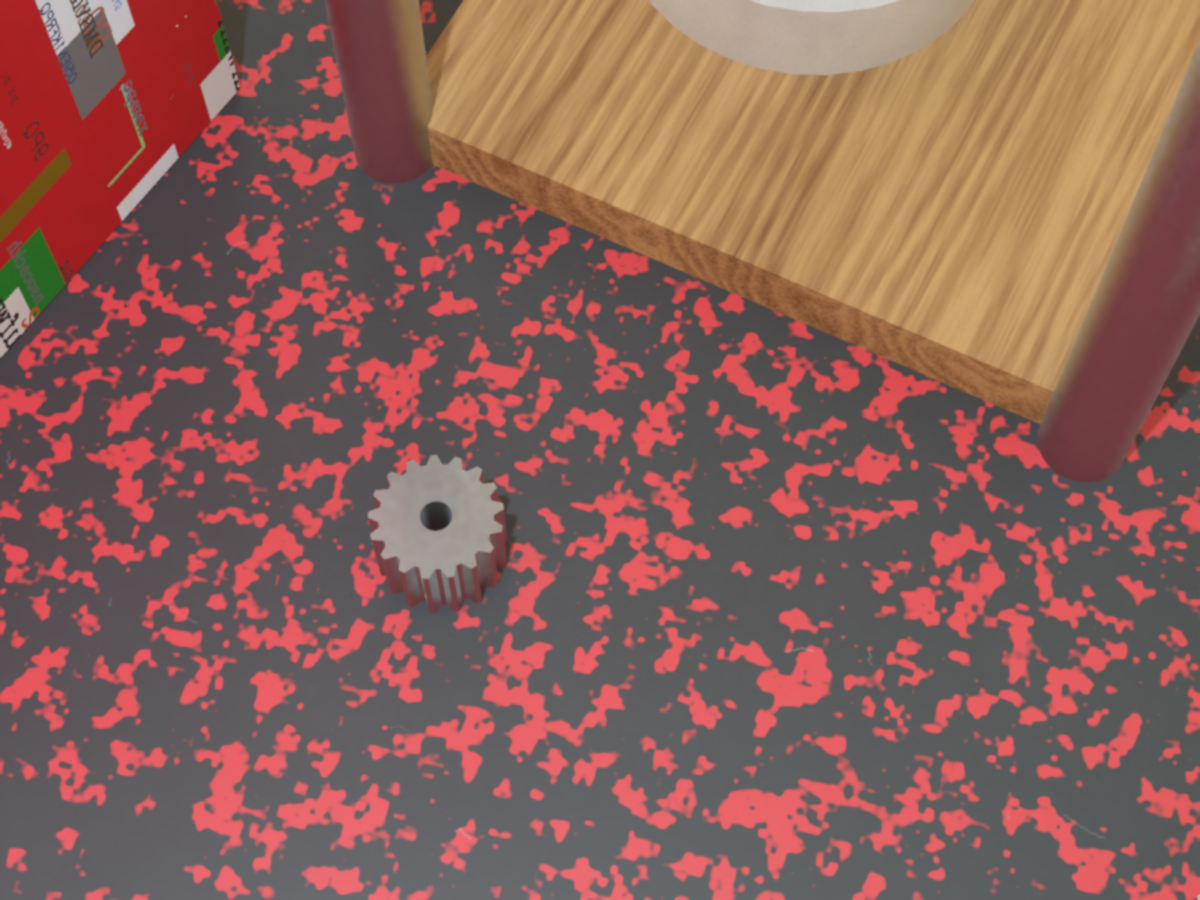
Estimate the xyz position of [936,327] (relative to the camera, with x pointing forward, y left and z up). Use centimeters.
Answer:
(46.5, -7.6, 2.8)

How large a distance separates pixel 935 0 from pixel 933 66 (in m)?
0.02

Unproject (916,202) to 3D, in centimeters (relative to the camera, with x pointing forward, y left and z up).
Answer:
(47.9, -7.4, 5.8)

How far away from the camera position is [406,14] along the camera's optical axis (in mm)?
449

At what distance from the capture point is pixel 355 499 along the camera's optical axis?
1.521 ft

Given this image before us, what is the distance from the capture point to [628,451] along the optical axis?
46.9cm

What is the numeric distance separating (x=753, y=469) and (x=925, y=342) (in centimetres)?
4.8

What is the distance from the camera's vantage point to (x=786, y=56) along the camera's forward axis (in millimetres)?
490

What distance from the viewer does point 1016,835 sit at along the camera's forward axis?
429 millimetres

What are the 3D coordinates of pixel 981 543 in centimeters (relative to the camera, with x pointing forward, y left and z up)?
(45.8, -8.5, -2.1)

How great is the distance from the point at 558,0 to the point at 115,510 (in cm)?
16.5

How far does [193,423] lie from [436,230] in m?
0.07

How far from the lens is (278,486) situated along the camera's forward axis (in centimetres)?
46.5

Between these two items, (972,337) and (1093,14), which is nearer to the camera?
(972,337)

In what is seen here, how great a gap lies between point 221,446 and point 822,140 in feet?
0.52

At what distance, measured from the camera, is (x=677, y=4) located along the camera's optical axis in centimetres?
49.4

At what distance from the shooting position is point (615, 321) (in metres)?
0.48

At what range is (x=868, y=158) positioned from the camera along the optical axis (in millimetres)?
485

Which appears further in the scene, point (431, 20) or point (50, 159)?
point (431, 20)

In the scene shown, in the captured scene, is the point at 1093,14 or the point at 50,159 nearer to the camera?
the point at 50,159

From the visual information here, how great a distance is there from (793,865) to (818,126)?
0.17m
